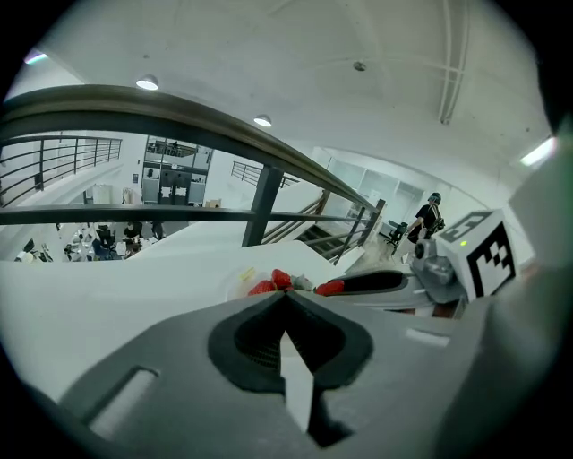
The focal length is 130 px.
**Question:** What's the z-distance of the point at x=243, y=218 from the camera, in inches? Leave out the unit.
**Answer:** 16.1

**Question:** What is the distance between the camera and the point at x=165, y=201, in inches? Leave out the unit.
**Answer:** 231.6

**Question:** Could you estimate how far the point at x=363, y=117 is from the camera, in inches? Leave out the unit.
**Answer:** 104.2

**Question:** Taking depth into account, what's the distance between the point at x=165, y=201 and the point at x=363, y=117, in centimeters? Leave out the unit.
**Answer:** 934.1

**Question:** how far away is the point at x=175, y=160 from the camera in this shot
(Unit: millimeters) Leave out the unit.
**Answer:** 5504

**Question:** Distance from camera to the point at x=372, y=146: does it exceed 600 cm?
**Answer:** no

